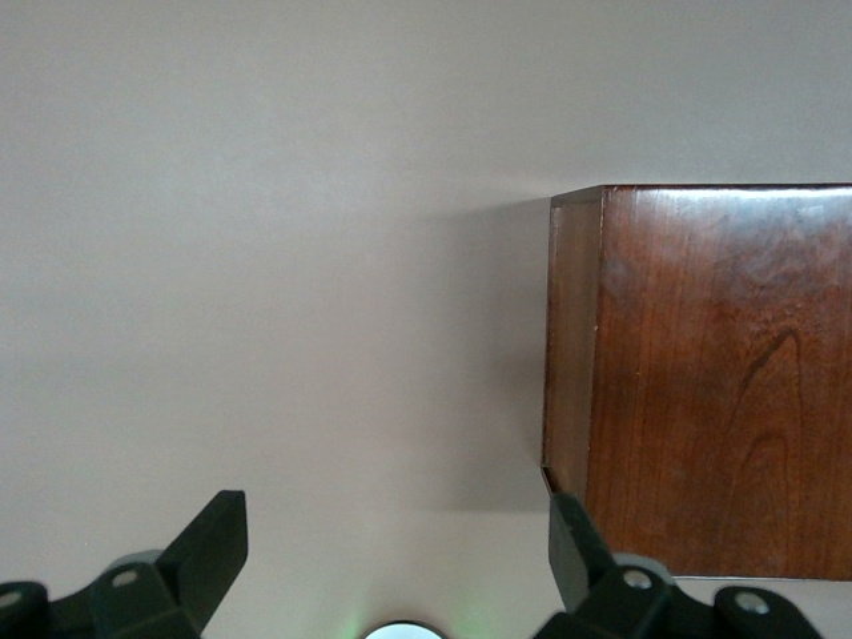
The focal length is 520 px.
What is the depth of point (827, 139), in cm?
58.0
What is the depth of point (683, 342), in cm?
41.8
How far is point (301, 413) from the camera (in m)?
0.67
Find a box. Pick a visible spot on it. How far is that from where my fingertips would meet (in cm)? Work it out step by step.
Where the fingertips would meet: at (397, 520), depth ≈ 16.4 cm
Box: at (706, 380), depth ≈ 42.3 cm
Forward = object depth - fingertip depth = 42.3 - 16.4 = 25.9 cm
Right of the fingertips ≈ 23.8 cm
Down from the fingertips ≈ -1.7 cm
Distance = sqrt(forward^2 + right^2 + down^2) = sqrt(25.9^2 + 23.8^2 + (-1.7)^2) = 35.2 cm
